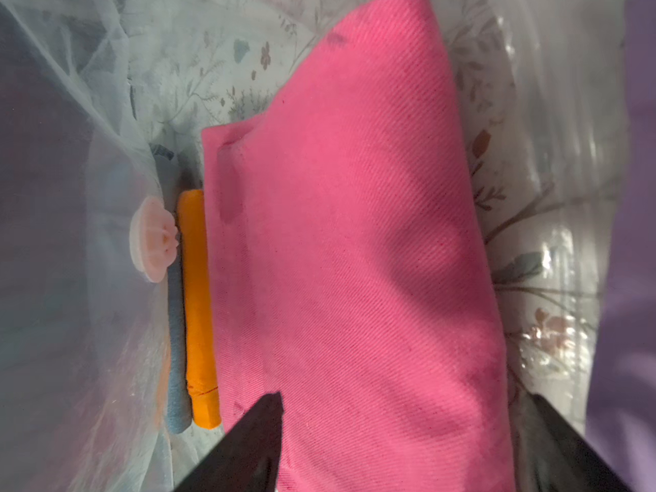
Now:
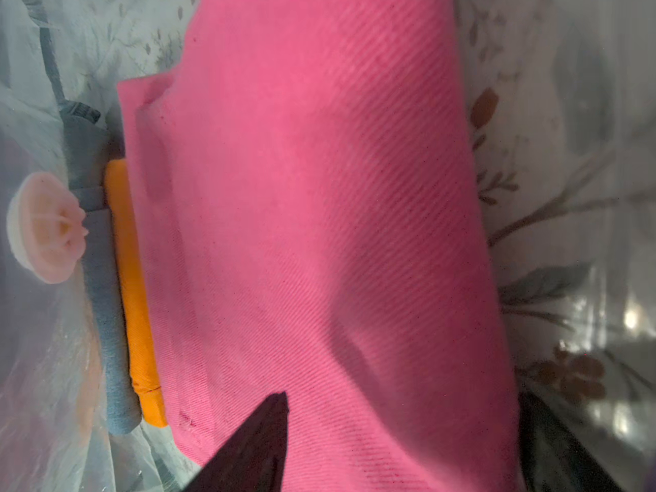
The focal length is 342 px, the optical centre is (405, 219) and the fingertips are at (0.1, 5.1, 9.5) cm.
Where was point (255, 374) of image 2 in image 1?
[306, 357]
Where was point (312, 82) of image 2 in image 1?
[369, 129]
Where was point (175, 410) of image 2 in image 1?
[229, 402]
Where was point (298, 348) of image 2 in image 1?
[344, 328]
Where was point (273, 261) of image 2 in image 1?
[327, 259]
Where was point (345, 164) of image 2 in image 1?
[388, 178]
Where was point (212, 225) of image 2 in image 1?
[278, 235]
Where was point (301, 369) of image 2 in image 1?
[346, 345]
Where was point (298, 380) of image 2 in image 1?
[342, 356]
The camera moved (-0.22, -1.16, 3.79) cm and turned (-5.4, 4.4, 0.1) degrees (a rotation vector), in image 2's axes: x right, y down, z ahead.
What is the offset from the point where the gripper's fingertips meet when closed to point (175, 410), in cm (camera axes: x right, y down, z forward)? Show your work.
Same point in image 1: (229, 402)
Lens distortion: small
Corrected for the turn = (229, 402) rotated by (5.4, -4.4, -0.1) degrees = (204, 369)
Parallax in y = 369 - 410 = -41 px
Pixels from centre = 369 - 219 = 150 px
Depth = (focal length * move down - pixels from centre * move ahead) / parallax = (342 * (-1.16) - 150 * 3.79) / (-41) = (-396.72 - 568.5) / (-41) = -965.22 / (-41) = 23.5 cm
Right of the camera ~ -15.8 cm
Down from the camera ~ 12.3 cm
Offset = (right, down, depth) - fingertips = (-15.8, 12.3, 23.5) - (0.1, 5.1, 9.5) = (-15.9, 7.2, 14.0) cm
Would the fingertips close on that exact spot? no
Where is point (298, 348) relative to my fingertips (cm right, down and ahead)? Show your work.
Same point in image 1: (344, 328)
Lens distortion: small
Corrected for the turn = (344, 328) rotated by (5.4, -4.4, -0.1) degrees = (319, 295)
Parallax in y = 295 - 348 = -53 px
Pixels from centre = 295 - 219 = 76 px
Depth = (focal length * move down - pixels from centre * move ahead) / parallax = (342 * (-1.16) - 76 * 3.79) / (-53) = (-396.72 - 288.04) / (-53) = -684.76 / (-53) = 12.9 cm
Right of the camera ~ -4.0 cm
Down from the camera ~ 4.6 cm
Offset = (right, down, depth) - fingertips = (-4.0, 4.6, 12.9) - (0.1, 5.1, 9.5) = (-4.1, -0.5, 3.4) cm
Would the fingertips close on that exact spot? no
